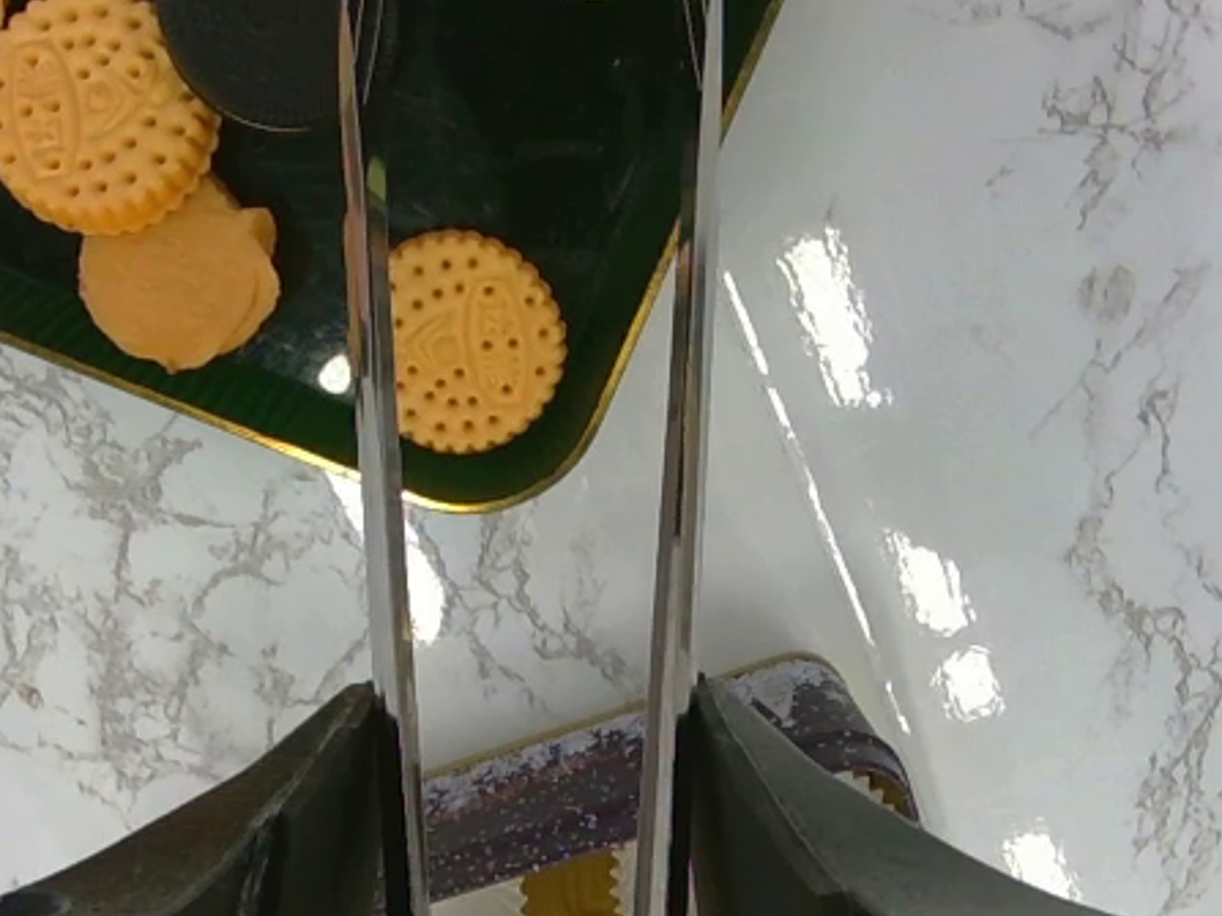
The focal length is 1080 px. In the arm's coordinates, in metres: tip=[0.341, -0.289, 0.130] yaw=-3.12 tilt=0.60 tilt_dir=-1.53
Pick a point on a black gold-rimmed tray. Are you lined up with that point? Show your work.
Black gold-rimmed tray: pixel (556, 181)
Spot straight below the gripper: (543, 513)
Offset right in the image ≈ 0.004 m
Offset up in the image ≈ 0.075 m
Image right, in the arm's axes = (cos(yaw), sin(yaw)) = (cos(-3.12), sin(-3.12)) = (-1.000, -0.022)
Image up, in the arm's axes = (-sin(yaw), cos(yaw)) = (0.022, -1.000)
Move = offset right × image right + offset up × image up = 0.004 × (-1.000, -0.022) + 0.075 × (0.022, -1.000) = (-0.002, -0.075) m
New position = tip + move = (0.341, -0.289) + (-0.002, -0.075) = (0.339, -0.364) m
Distance to move = √((-0.002)² + (-0.075)²) = 0.075 m
Lined up (within 0.02 m)? 0.075 ≥ 0.02, so no
